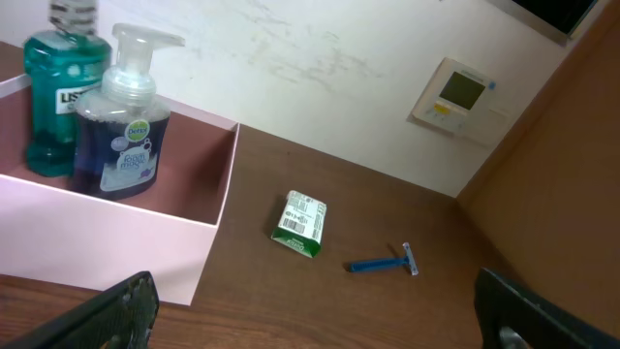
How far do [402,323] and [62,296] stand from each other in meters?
0.316

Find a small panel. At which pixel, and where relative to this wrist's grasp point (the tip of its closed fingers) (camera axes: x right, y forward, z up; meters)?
(464, 96), offset (0.312, 0.525, 0.188)

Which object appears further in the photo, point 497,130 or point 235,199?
point 497,130

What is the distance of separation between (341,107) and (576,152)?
42.3 cm

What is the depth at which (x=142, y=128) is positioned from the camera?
0.290 metres

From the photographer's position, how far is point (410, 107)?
627 mm

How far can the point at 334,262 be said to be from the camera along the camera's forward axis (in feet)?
1.258

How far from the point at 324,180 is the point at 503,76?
1.364ft

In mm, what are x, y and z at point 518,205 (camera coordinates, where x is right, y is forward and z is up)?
(418, 616, -61)

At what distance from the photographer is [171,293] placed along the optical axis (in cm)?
24.7

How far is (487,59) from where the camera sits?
593mm

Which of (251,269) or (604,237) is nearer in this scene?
(251,269)

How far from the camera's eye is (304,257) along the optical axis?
368mm

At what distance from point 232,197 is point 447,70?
46.3 cm

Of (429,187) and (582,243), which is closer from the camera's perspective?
(582,243)

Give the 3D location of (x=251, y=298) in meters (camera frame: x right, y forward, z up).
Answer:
(-0.052, 0.292, -0.116)

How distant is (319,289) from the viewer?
33.6 centimetres

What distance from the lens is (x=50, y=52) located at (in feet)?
0.816
